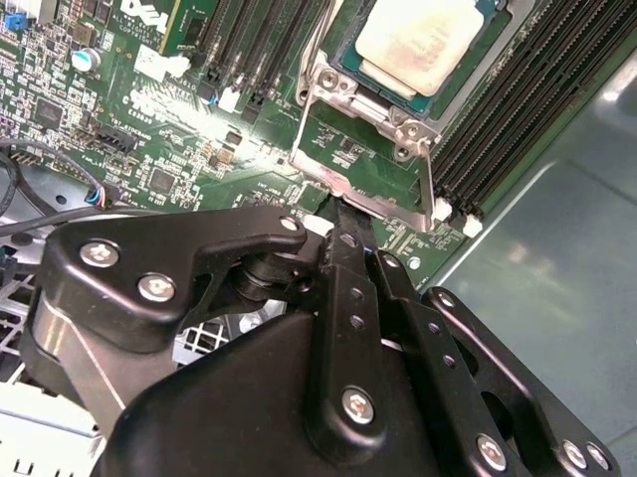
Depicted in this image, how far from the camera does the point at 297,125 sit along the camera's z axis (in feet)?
0.62

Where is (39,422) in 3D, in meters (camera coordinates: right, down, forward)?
(-0.127, 0.086, 0.179)

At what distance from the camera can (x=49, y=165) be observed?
19.8cm

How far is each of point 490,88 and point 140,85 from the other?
0.16 m

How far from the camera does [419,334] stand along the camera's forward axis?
0.295 ft

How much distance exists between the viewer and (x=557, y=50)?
0.568 ft

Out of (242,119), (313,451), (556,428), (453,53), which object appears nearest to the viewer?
(313,451)

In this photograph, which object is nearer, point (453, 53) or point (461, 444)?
point (461, 444)

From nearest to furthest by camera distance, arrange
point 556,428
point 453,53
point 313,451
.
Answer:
1. point 313,451
2. point 556,428
3. point 453,53

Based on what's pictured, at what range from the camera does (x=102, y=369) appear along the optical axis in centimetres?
6.3

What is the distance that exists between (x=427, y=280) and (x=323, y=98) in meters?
0.13

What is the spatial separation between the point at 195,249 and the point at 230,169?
0.408 feet

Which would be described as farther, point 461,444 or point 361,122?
point 361,122

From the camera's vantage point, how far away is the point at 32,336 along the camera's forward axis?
7.4 cm

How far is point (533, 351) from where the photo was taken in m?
0.16

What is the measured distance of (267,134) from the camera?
0.19 metres

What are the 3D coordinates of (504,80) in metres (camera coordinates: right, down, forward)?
(0.086, -0.071, 0.179)

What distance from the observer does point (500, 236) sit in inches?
8.13

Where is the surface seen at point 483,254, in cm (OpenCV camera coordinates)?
(9.0, 1.0, 21.2)

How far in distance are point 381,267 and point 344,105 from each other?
91 mm

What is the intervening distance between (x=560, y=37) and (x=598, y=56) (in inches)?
0.83
